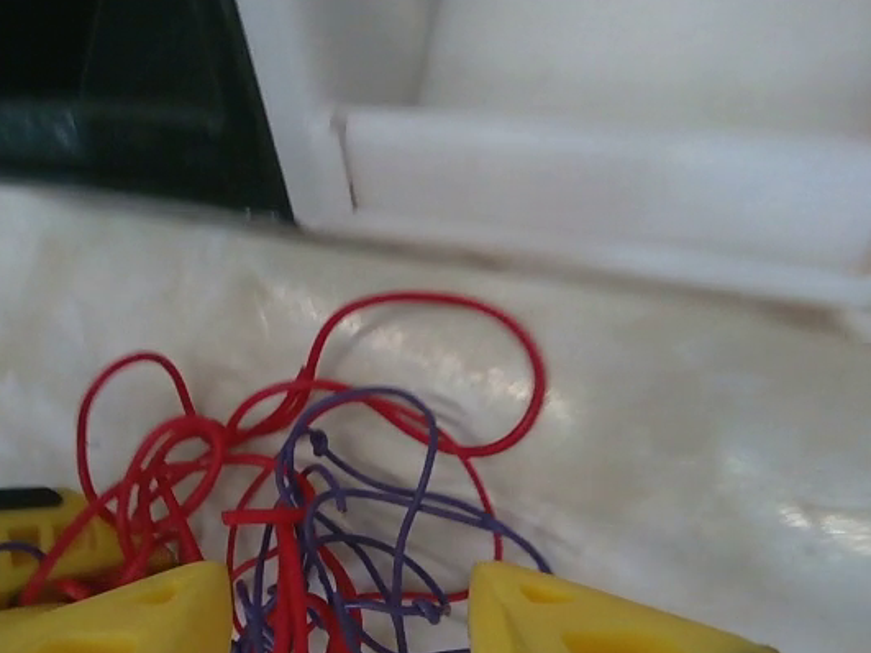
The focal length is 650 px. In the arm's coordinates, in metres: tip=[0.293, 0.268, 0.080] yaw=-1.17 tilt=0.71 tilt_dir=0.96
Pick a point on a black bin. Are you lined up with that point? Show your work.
Black bin: at (48, 64)
Going straight down, the gripper lands at: (465, 533)
Error right in the image ≈ -0.124 m
Error up in the image ≈ 0.141 m
Image right, in the arm's axes = (cos(yaw), sin(yaw)) = (cos(-1.17), sin(-1.17)) = (0.390, -0.921)
Image up, in the arm's axes = (-sin(yaw), cos(yaw)) = (0.921, 0.390)
Move = error right × image right + error up × image up = -0.124 × (0.390, -0.921) + 0.141 × (0.921, 0.390) = (0.082, 0.169) m
New position = tip + move = (0.293, 0.268) + (0.082, 0.169) = (0.375, 0.437) m
Distance to move = √(0.082² + 0.169²) = 0.188 m
Lined up (within 0.02 m)? 0.188 ≥ 0.02, so no
